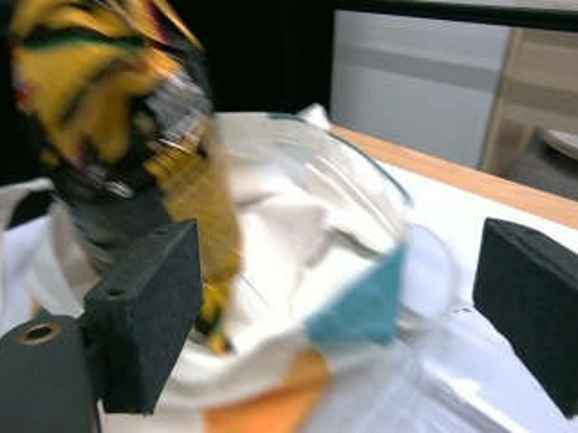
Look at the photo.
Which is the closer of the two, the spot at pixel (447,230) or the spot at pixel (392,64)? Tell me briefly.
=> The spot at pixel (447,230), by the look of it.
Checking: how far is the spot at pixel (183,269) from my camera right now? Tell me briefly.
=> I'd say 0.090 m.
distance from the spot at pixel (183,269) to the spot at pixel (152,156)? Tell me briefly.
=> About 0.103 m.
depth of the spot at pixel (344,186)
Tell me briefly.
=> Around 0.368 m.
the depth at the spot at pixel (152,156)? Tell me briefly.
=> Around 0.178 m.
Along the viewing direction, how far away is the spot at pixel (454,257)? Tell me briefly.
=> 0.359 m or so.
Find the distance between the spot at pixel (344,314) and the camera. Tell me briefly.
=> It's about 0.207 m away.
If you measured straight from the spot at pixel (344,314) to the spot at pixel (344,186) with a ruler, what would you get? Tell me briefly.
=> They're about 0.182 m apart.
